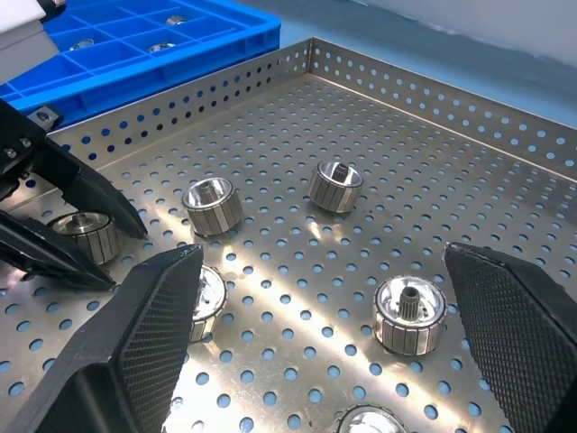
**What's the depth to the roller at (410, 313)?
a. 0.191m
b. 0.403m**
a.

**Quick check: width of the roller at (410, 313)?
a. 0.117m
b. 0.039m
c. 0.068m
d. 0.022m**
b.

